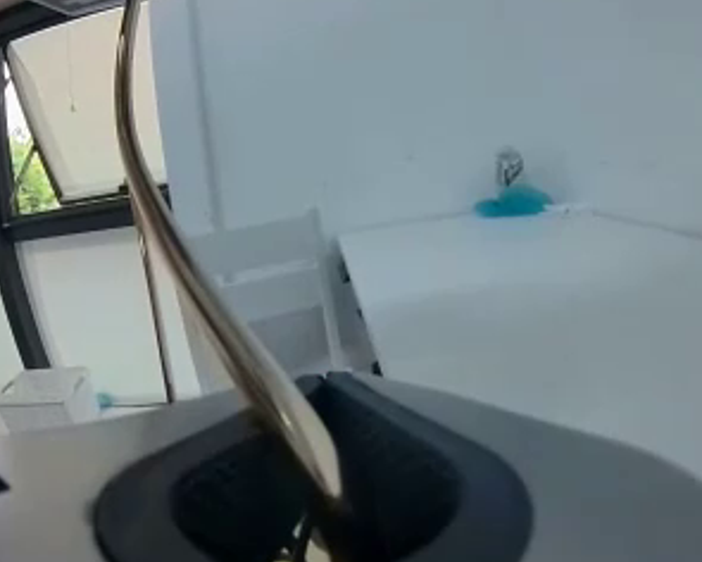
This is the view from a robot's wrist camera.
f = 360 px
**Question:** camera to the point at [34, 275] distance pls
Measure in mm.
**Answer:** 1183 mm

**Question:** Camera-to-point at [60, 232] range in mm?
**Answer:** 1107 mm

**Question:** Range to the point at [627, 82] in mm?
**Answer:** 565 mm

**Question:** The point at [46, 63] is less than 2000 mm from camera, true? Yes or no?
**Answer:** yes

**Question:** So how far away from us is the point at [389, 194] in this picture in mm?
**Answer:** 946 mm

